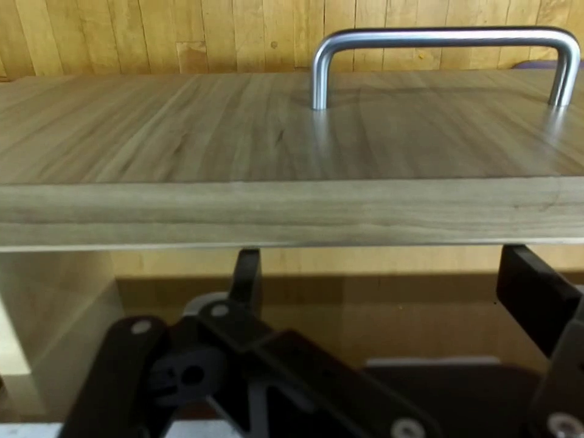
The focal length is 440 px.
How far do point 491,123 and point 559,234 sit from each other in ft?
0.184

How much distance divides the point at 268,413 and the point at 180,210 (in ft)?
0.201

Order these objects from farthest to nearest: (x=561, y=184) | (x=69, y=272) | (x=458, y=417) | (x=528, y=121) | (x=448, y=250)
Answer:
(x=448, y=250) → (x=69, y=272) → (x=528, y=121) → (x=561, y=184) → (x=458, y=417)

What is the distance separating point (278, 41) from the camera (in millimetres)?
860

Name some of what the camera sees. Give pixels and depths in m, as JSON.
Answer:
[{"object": "handle", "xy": [446, 36], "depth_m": 0.172}]

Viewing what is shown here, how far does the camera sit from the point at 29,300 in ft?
0.605

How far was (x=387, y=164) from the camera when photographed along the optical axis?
0.135m

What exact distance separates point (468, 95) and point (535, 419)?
6.71 inches

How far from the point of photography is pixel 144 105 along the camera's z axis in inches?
7.90

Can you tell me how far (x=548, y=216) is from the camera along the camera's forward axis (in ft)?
0.420

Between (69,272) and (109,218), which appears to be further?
(69,272)

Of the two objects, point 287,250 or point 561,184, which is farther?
point 287,250

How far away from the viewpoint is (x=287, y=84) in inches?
9.19

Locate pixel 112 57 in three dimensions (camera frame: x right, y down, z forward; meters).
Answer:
(-0.353, -0.319, 0.877)

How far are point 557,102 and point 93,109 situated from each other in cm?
19.7

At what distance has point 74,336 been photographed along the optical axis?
220mm

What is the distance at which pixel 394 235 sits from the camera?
13.1 cm

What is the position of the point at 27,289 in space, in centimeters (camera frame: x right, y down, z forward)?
(-10.8, 2.9, 18.3)
